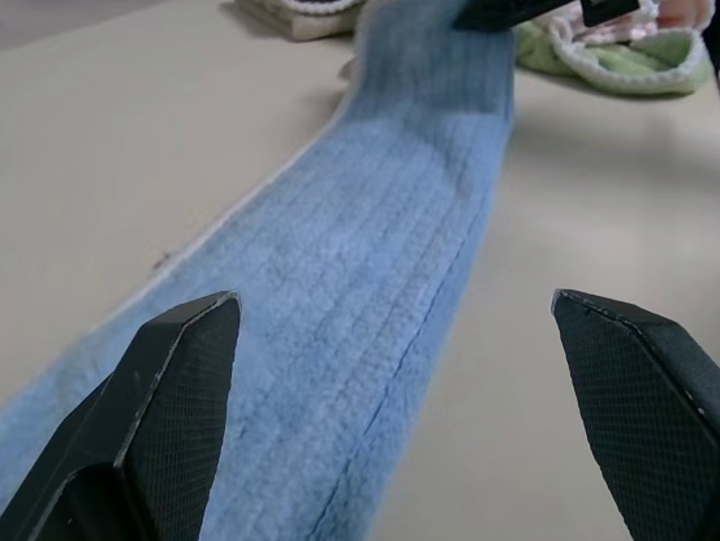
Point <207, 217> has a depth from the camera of 243 mm.
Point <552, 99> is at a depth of 402 mm.
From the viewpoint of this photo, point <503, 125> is 329 mm away.
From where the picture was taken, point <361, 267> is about 216 mm away.
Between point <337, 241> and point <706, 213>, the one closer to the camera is point <337, 241>.
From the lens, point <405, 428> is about 160 mm away.
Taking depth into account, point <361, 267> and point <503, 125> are 172 mm apart.
